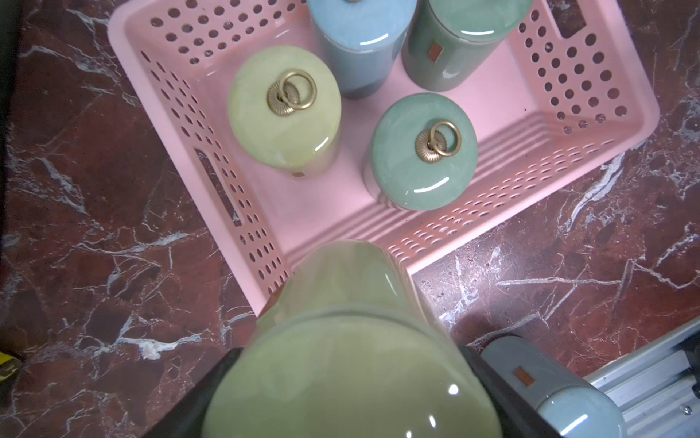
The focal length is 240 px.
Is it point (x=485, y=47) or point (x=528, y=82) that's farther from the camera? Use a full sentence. Of point (x=485, y=47) and point (x=528, y=82), the one sitting further away is point (x=528, y=82).
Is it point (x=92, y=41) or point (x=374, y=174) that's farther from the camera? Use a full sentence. Of point (x=92, y=41) and point (x=374, y=174), the one sitting further away is point (x=92, y=41).
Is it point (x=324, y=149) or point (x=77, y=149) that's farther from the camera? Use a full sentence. Of point (x=324, y=149) and point (x=77, y=149), the one sitting further away is point (x=77, y=149).
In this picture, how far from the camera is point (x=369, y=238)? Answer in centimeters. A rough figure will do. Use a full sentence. Point (x=369, y=238) has a depth from the camera of 27 cm.
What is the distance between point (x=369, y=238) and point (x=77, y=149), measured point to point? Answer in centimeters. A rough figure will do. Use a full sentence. The 3D distance between point (x=369, y=238) and point (x=77, y=149) comes to 32 cm.
